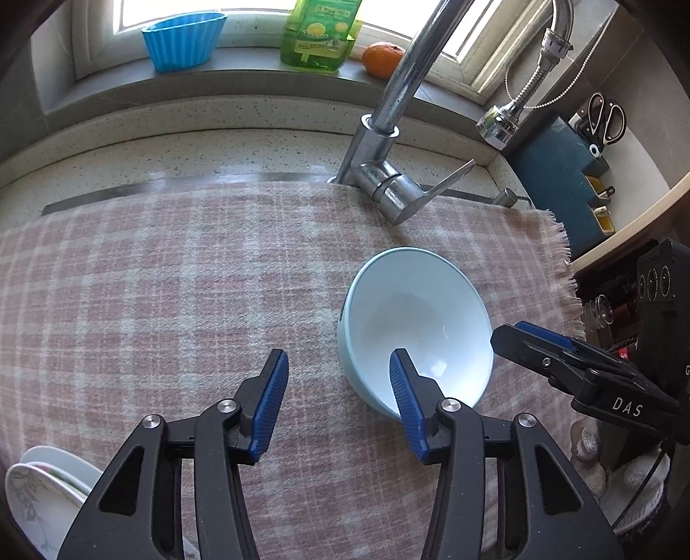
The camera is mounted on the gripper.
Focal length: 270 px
The range from the camera to the pink checked woven cloth at <173, 280> is 16.6 cm.
The z-distance from the camera to the curved steel tap at <388, 129> is 19.5 cm.
Looking through the camera, point <173, 160> is about 24.3 cm away.
Point <334, 202> lies at roughly 23.9 cm from the camera.
The depth of point <182, 320> is 15.8 cm.
distance from point <289, 137> to the pink checked woven cloth at <173, 280> is roughly 24.7 cm
